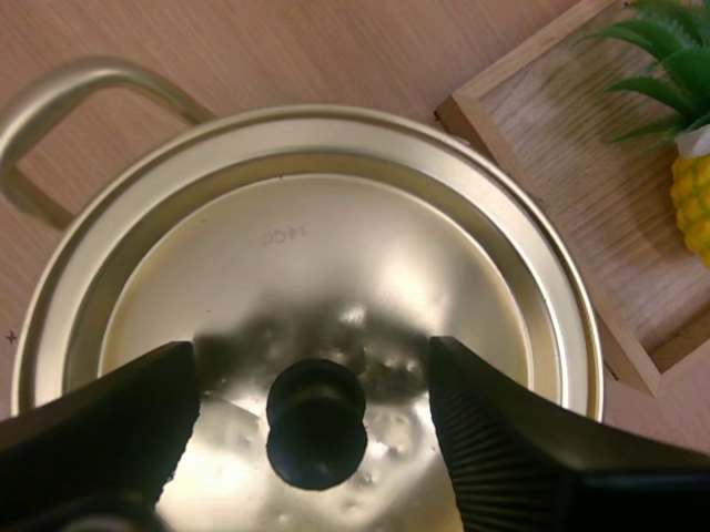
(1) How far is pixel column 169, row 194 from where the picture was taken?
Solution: 120 mm
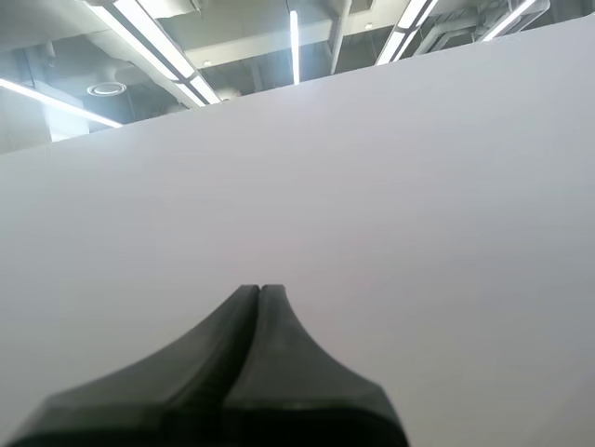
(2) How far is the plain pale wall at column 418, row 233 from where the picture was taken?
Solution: 458 mm
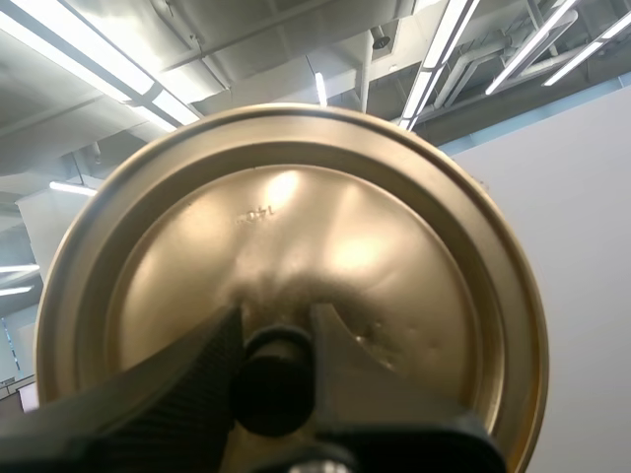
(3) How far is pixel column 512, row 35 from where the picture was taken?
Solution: 4474 mm
